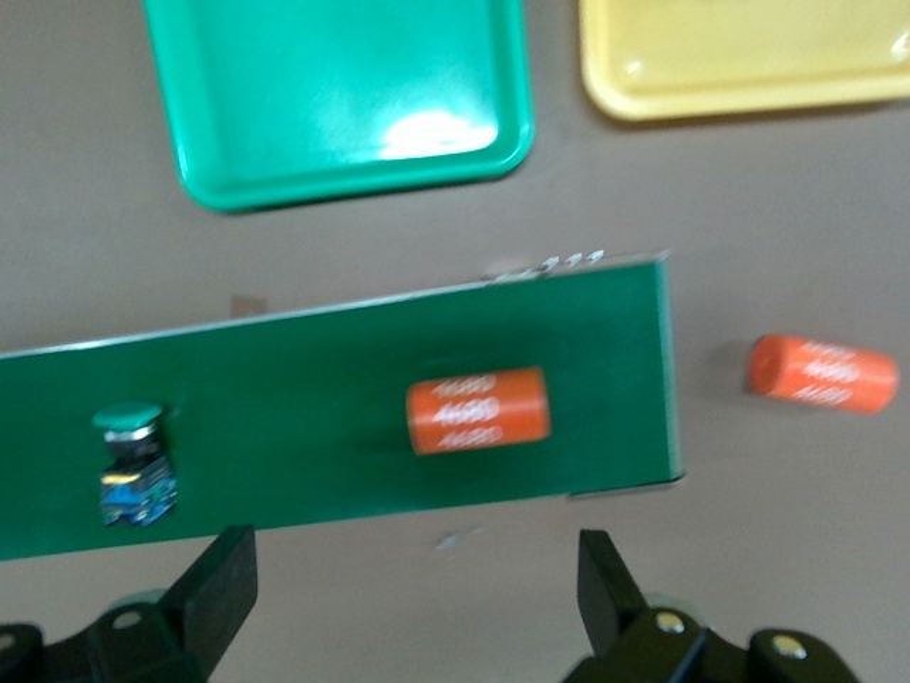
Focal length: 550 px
end effector lateral offset to the green tray at pixel (341, 100) (mm; use signs: + is right) = -72
jaws-to-yellow tray at pixel (741, 57) translation (mm; use signs: + is right and down and forward) = (212, -234, 246)
approach-axis distance from the fingertips to the green tray at pixel (341, 100) (mm) = 261
the green tray at pixel (341, 100) vertical alignment error from the gripper's centerline, hand camera (mm; positive means down) = -208
